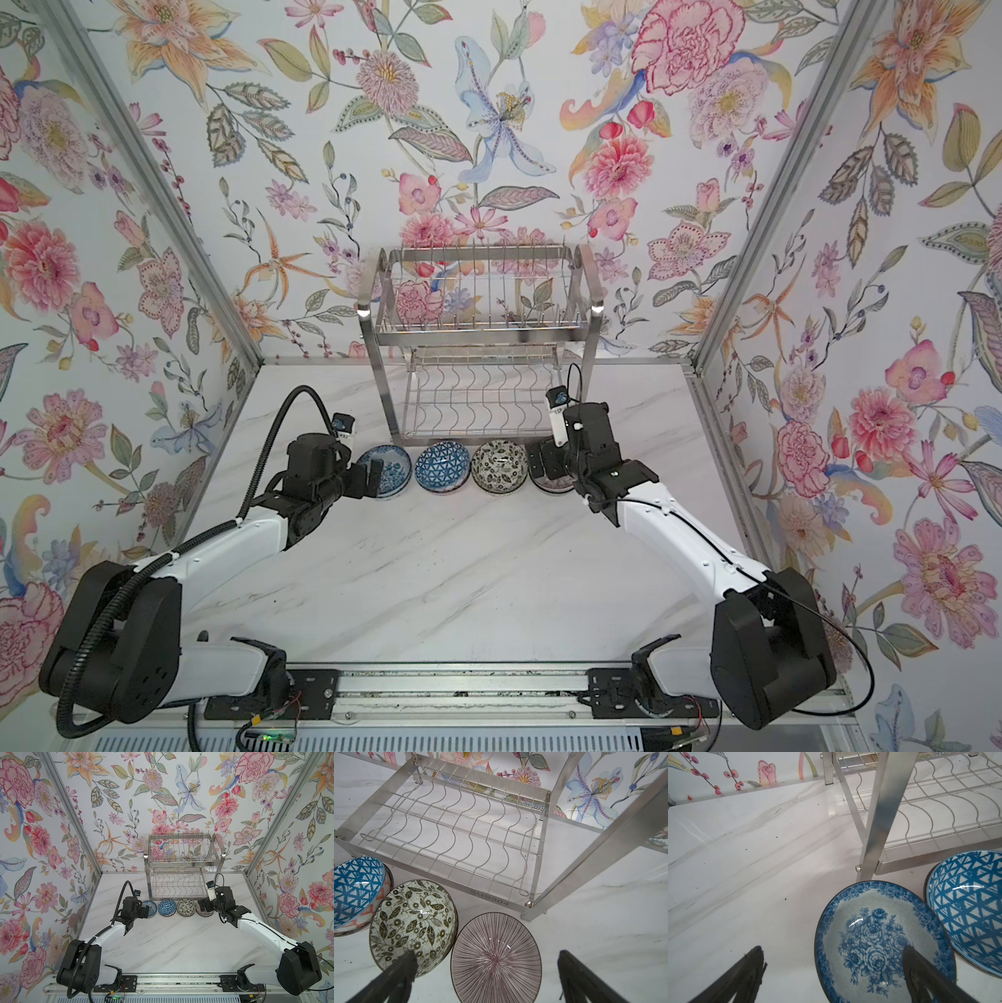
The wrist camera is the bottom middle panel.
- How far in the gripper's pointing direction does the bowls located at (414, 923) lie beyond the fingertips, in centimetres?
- Around 11.8 cm forward.
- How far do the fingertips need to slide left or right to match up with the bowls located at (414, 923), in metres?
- Looks like 0.115 m to the left.
